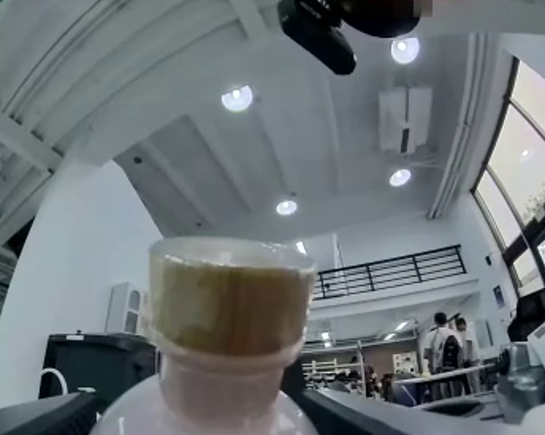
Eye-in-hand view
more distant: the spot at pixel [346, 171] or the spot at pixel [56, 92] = the spot at pixel [346, 171]
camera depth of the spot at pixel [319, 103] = 17.9 ft
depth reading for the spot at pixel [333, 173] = 23.0 ft
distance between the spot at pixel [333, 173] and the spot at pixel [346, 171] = 1.2 ft
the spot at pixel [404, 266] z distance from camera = 20.9 ft
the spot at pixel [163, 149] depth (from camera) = 18.2 ft
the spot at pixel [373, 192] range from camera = 24.9 ft
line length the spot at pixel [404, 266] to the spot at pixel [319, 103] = 14.9 ft
